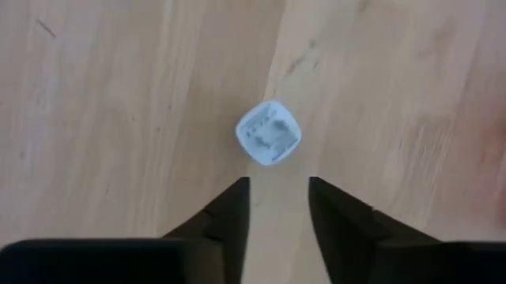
Q1. Camera-to-white cube at 269,133 range? Report lengths in cm.
A1. 13.6 cm.

Q2. Report the horizontal and vertical correction that brings the gripper in line with the white cube at 269,133. Report lengths in cm.
A2. 0.3 cm to the left / 1.3 cm up.

